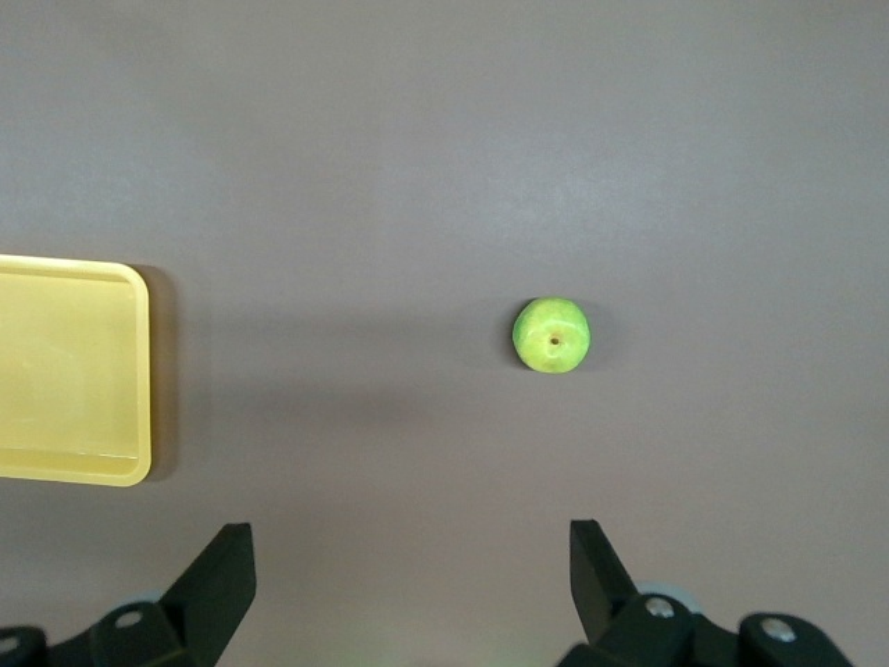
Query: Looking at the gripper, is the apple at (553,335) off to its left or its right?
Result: right
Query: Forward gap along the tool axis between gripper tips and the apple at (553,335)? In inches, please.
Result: 15.2
